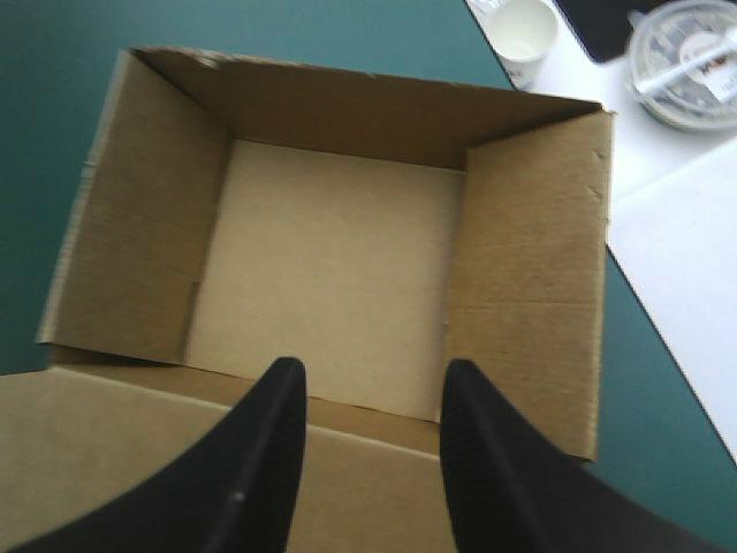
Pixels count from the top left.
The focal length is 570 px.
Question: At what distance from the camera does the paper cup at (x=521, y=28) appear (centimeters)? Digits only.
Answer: 48.7

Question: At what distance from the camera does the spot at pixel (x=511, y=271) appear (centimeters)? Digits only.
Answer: 31.4

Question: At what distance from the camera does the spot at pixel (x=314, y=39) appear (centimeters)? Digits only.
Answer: 45.9

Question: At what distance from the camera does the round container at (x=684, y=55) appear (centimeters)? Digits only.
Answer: 46.5

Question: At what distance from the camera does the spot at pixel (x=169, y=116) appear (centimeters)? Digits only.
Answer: 36.1

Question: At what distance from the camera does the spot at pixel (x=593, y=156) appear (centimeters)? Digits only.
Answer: 28.0

